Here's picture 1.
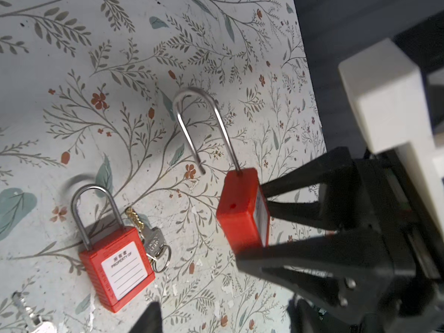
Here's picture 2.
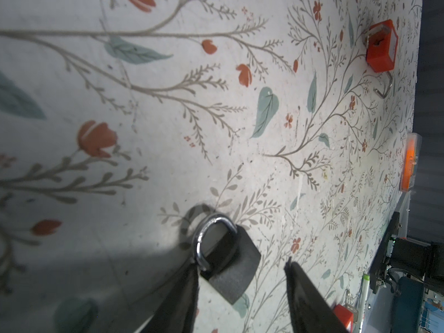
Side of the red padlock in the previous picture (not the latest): left.
